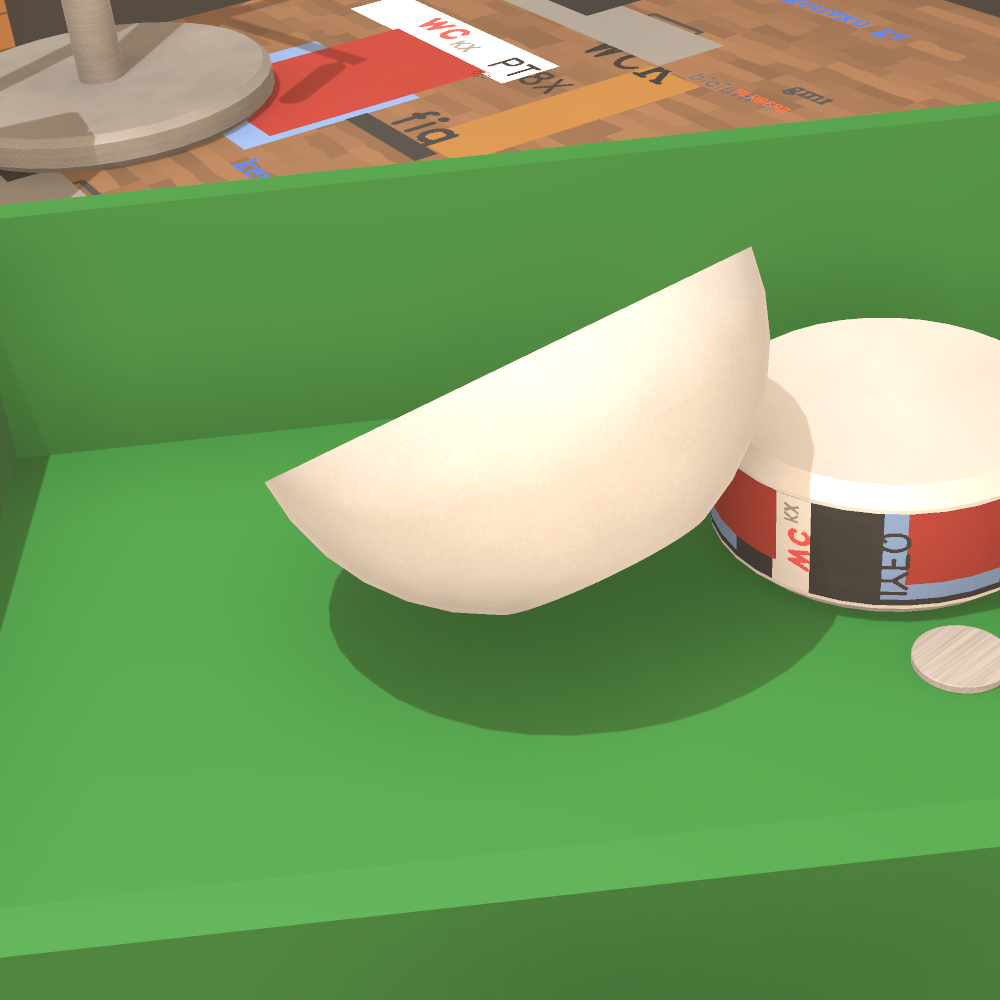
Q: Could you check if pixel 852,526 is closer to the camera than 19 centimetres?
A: Nope.
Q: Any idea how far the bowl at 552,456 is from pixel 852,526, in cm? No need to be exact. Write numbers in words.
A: Nine centimetres.
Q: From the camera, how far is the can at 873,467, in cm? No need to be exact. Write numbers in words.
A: Thirty-seven centimetres.
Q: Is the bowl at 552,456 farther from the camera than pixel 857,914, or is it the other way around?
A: The bowl at 552,456.
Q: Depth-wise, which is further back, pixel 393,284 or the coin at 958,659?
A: Pixel 393,284.
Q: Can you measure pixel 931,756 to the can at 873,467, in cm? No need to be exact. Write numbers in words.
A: Seven centimetres.
